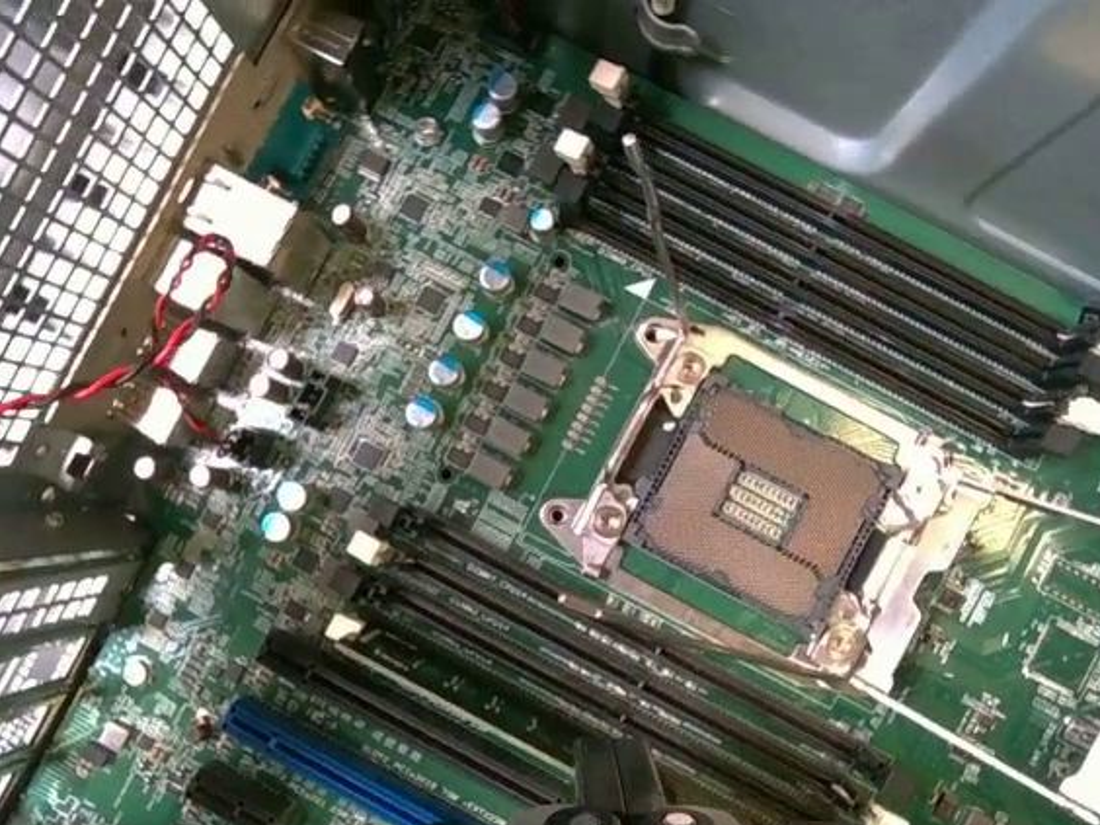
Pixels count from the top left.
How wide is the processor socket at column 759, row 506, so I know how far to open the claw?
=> 5.8 centimetres
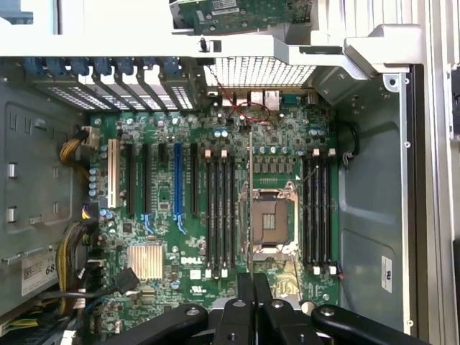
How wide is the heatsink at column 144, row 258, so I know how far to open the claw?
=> 4.4 centimetres
